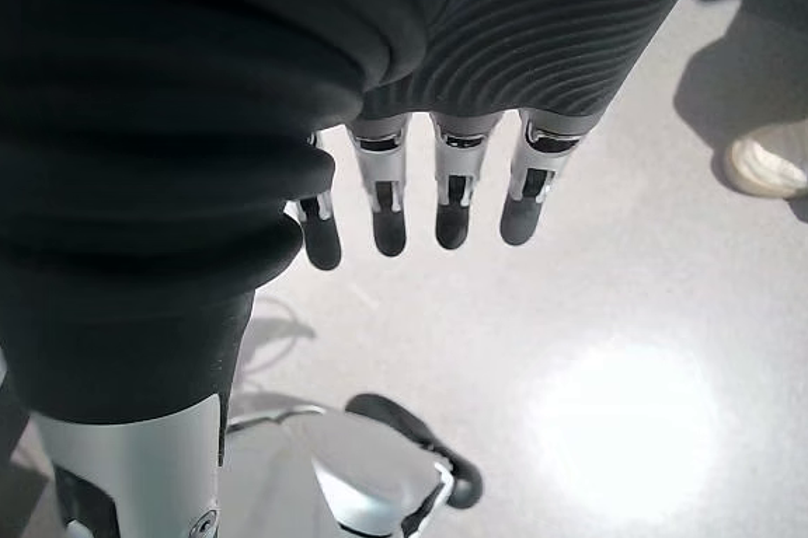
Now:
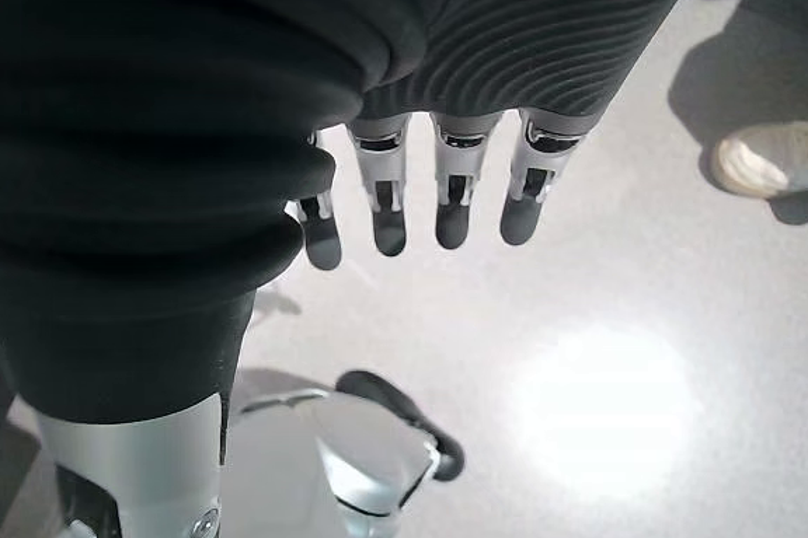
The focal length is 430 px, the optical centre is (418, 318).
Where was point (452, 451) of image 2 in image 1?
[469, 476]
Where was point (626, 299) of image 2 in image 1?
[645, 308]
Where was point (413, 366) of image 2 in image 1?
[425, 386]
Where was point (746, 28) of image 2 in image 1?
[749, 32]
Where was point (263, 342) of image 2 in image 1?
[270, 366]
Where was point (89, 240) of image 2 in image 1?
on the gripper
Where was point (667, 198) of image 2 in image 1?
[680, 202]
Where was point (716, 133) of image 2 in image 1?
[727, 135]
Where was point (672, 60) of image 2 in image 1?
[676, 66]
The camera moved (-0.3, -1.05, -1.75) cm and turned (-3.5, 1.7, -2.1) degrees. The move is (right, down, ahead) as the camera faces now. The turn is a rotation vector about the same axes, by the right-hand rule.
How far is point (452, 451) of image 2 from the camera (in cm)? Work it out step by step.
In image 1: (469, 476)
Lens distortion: small
With the camera's turn undone = (469, 476) rotated by (3.5, -1.7, 2.1) degrees = (450, 448)
Disparity in y = 448 - 451 = -3 px, too small to triangulate
Estimated depth ≈ 56.7 cm
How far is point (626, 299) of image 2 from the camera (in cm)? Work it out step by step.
In image 1: (645, 308)
Lens distortion: small
With the camera's turn undone = (645, 308) rotated by (3.5, -1.7, 2.1) degrees = (630, 290)
Disparity in y = 290 - 299 = -9 px, too small to triangulate
Estimated depth ≈ 55.6 cm
